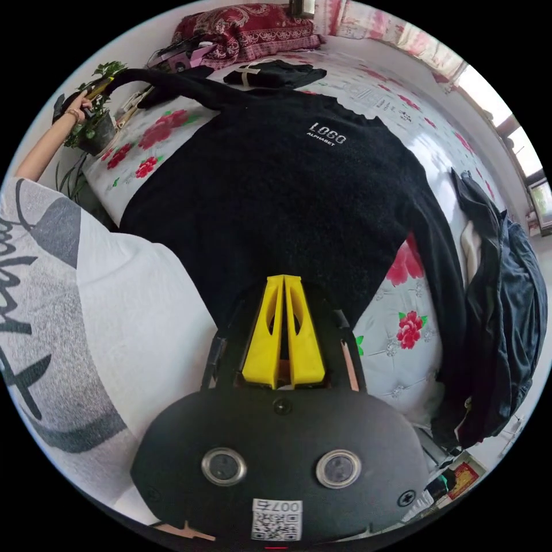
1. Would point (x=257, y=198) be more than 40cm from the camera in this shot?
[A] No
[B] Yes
[A] No
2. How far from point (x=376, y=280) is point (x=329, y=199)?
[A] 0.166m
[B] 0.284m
[A] 0.166m
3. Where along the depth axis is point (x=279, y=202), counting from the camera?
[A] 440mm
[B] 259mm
[B] 259mm
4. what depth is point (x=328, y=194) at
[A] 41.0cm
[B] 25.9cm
[B] 25.9cm
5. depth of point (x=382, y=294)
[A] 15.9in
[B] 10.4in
[B] 10.4in
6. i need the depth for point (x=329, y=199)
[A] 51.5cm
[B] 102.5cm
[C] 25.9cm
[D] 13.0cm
[C] 25.9cm
